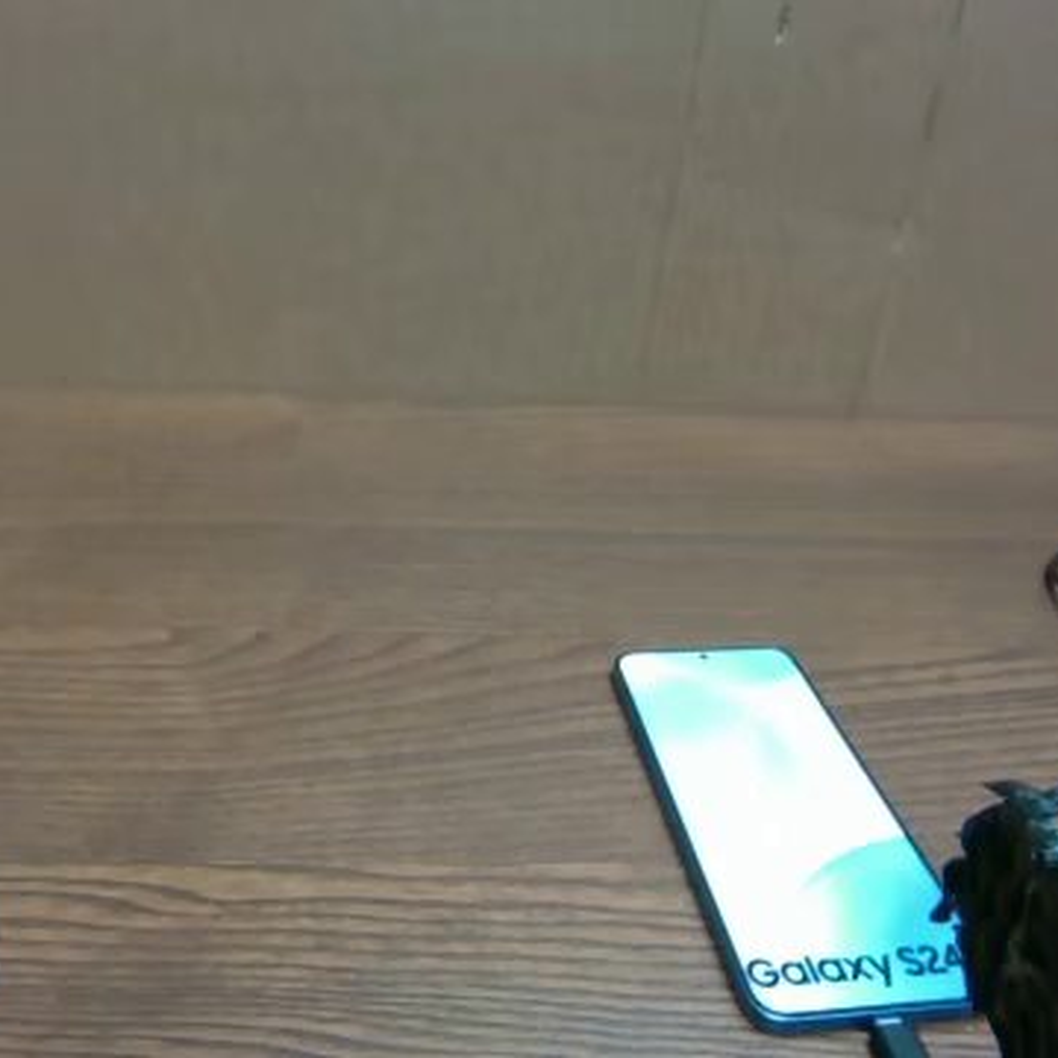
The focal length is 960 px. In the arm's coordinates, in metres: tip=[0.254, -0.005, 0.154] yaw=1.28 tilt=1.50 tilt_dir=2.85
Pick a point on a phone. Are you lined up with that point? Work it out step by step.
Phone: at (806, 865)
Spot straight below the gripper: below the picture
Gap right in the picture ≈ 0.124 m
Gap up in the picture ≈ 0.140 m
Picture right, in the arm's axes = (cos(yaw), sin(yaw)) = (cos(1.28), sin(1.28)) = (0.287, 0.958)
Picture up, in the arm's axes = (-sin(yaw), cos(yaw)) = (-0.958, 0.287)
Move = gap right × picture right + gap up × picture up = 0.124 × (0.287, 0.958) + 0.140 × (-0.958, 0.287) = (-0.099, 0.159) m
Goal = tip + move = (0.254, -0.005) + (-0.099, 0.159) = (0.155, 0.154) m
Length of the move = √((-0.099)² + 0.159²) = 0.187 m
Lined up (within 0.02 m)? 0.187 ≥ 0.02, so no
